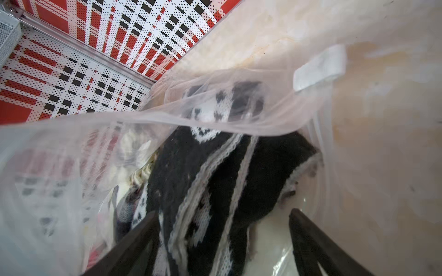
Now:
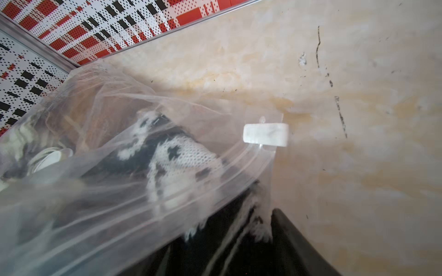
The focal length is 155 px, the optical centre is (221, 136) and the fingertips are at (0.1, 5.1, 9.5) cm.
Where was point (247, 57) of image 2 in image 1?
[301, 12]
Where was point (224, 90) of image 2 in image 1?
[275, 59]
